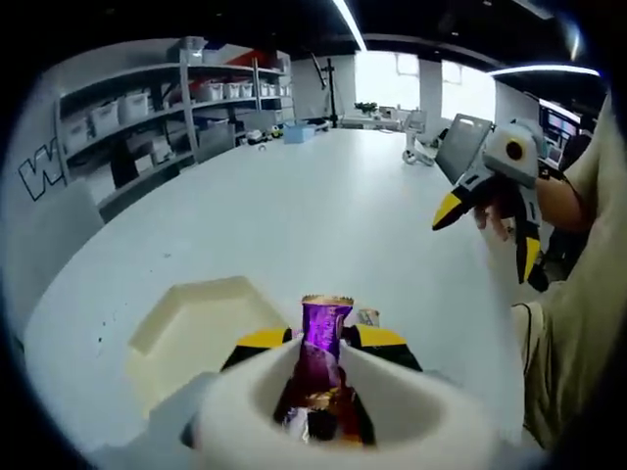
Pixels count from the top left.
Operator: Distance, the purple candy @ (323, 328) to the spot at pixel (313, 352) in inches? Digits only.
Robot: 0.8
Operator: Depth estimate for the spot at pixel (230, 248), please. (Unit: inches) Digits only.
Robot: 13.4
Operator: The purple candy @ (323, 328) vs the spot at pixel (355, 170): is the first one nearer the camera? Write 1 for yes and 0 for no.
Robot: 1
Operator: need distance the spot at pixel (389, 83) to the spot at pixel (230, 248)
(Unit: inches) Digits only.
Robot: 214.5
Operator: Which is the more distant of the spot at pixel (455, 163) and the spot at pixel (435, 240)?
Robot: spot at pixel (455, 163)
Operator: From this vantage point, how far off is the spot at pixel (389, 83) in inches? Digits only.
Robot: 150.3
